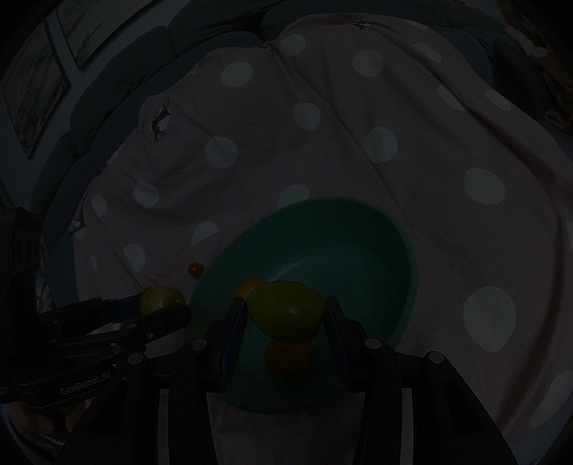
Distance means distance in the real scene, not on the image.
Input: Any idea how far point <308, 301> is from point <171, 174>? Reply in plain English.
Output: approx 43.6 centimetres
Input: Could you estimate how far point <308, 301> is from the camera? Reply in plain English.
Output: The camera is 10.6 centimetres from point <308, 301>.
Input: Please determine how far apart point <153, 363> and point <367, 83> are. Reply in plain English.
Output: Around 48.4 centimetres.
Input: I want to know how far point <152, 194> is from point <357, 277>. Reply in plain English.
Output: approx 45.2 centimetres
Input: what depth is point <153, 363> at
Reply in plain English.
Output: 6.6 centimetres from the camera.
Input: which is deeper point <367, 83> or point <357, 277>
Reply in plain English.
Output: Probably point <367, 83>.
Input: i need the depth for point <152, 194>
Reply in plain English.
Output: Roughly 42.5 centimetres from the viewpoint.
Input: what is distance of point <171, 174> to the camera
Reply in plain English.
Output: It's about 41.2 centimetres away.
